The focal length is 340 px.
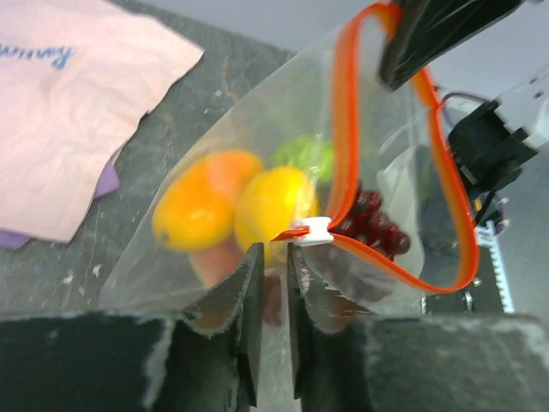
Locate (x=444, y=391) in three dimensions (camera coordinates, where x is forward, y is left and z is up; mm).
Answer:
(29, -14, -16)

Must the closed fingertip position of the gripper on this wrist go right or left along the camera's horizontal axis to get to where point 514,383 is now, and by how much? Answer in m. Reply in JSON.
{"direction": "right", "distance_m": 0.023}

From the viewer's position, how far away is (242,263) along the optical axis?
117 mm

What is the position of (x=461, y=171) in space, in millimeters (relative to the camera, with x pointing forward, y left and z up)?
(420, -230, 43)

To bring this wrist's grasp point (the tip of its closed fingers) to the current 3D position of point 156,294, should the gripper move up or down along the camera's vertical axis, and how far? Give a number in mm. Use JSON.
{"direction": "down", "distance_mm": 65}

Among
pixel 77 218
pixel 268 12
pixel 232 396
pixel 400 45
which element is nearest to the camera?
pixel 232 396

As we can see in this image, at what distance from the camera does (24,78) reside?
15.98 inches

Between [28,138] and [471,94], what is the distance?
752mm

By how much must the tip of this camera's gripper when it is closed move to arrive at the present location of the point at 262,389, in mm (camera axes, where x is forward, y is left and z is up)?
(151, 14, -147)

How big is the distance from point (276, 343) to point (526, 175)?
0.540 meters

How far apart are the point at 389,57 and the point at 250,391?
7.63 inches

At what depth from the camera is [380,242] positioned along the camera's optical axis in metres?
0.230

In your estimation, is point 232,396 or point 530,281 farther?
point 530,281

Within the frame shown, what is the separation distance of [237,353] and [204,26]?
67.0cm

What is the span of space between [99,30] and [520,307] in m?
0.700

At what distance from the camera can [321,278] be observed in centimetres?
10.0

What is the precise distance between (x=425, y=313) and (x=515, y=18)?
1.727 feet

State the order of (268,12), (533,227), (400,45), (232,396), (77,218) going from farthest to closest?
(268,12), (533,227), (77,218), (400,45), (232,396)

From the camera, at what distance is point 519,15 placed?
554mm

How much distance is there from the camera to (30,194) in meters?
0.343

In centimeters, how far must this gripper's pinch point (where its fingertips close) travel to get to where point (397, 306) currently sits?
28.3

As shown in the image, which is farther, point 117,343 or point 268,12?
point 268,12

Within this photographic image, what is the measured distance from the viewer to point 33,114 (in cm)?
38.9

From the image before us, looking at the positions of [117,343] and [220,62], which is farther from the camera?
[220,62]

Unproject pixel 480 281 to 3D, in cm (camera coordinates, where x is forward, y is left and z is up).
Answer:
(42.4, -25.7, -9.8)

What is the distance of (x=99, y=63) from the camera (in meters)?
0.462

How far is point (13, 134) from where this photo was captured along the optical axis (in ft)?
1.215
